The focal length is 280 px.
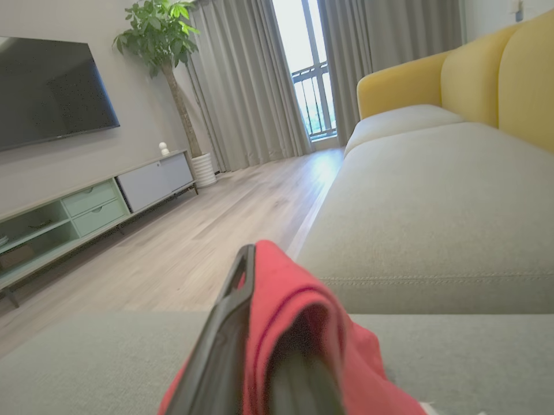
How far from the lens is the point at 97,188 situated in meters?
1.989

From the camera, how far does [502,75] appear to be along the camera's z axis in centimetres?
113.3

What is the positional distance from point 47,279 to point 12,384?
189.5 centimetres

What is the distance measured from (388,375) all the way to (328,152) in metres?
3.209

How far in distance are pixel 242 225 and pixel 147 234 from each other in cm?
87.3

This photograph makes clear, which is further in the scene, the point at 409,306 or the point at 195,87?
the point at 195,87

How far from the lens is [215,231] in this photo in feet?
5.942

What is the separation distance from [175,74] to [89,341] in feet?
12.183

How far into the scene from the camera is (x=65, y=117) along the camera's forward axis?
2081 mm

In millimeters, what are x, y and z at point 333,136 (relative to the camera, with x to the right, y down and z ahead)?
(670, -837, 3524)

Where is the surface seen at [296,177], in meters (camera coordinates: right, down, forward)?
(0.172, -0.273, 2.643)

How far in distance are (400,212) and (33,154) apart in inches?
96.25

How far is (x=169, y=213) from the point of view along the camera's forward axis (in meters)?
2.551

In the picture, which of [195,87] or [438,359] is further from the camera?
[195,87]

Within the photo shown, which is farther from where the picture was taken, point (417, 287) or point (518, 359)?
point (417, 287)

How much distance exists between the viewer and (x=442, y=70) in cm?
211.2

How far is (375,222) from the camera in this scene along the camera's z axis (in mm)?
533

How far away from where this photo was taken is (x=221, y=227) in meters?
1.848

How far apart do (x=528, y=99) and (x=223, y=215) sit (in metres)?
1.706

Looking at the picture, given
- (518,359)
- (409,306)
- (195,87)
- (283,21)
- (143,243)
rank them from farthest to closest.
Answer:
1. (195,87)
2. (283,21)
3. (143,243)
4. (409,306)
5. (518,359)

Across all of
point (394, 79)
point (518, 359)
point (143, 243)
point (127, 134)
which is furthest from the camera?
point (127, 134)

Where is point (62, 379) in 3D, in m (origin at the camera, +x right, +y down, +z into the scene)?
(-0.258, 0.206, 0.300)

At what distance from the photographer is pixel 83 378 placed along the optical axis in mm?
292
